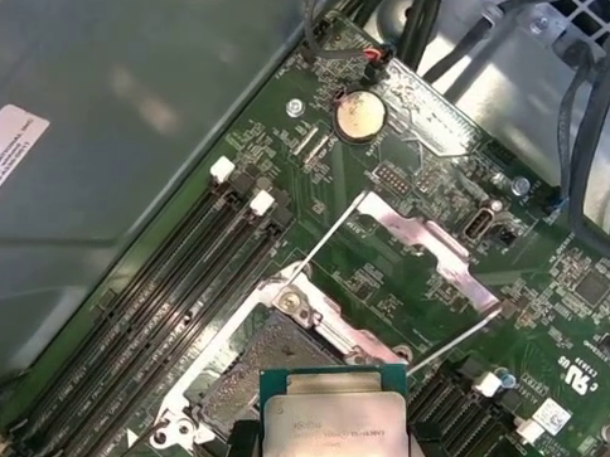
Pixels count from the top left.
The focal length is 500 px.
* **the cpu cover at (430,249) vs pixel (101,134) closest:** pixel (101,134)
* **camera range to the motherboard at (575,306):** 21.0 cm
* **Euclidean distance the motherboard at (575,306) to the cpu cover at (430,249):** 6.7 cm
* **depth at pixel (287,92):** 21.6 cm
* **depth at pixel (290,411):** 14.7 cm
